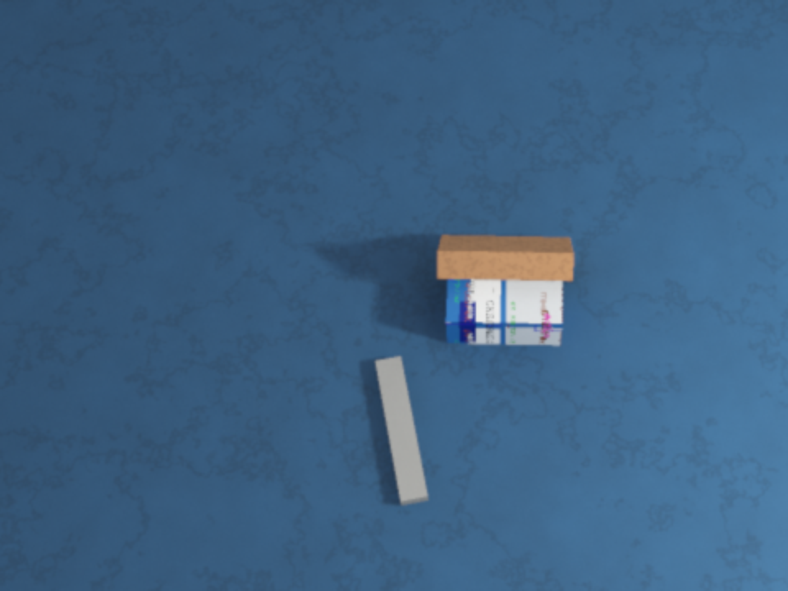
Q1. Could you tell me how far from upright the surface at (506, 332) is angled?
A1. 0 degrees

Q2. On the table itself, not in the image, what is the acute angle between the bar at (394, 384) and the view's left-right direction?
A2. 81 degrees

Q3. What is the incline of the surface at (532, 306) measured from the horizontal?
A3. 0 degrees

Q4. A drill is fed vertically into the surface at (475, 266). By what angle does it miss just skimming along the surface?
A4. 46 degrees

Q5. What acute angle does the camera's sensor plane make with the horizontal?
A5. 30 degrees

